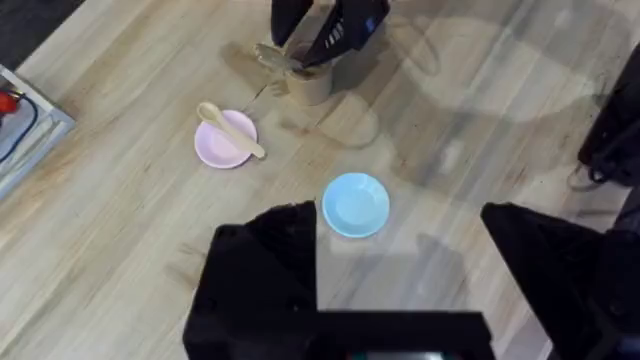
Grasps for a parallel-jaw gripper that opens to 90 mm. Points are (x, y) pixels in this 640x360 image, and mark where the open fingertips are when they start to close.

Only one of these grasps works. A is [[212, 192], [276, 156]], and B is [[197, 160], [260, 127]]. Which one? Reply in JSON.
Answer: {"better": "B", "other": "slips"}

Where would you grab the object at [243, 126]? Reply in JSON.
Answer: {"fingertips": [[194, 157], [254, 118]]}

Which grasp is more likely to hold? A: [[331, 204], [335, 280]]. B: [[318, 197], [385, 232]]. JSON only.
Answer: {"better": "B", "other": "finger_hits_object"}

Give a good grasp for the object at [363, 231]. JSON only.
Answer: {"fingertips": [[319, 196], [392, 216]]}

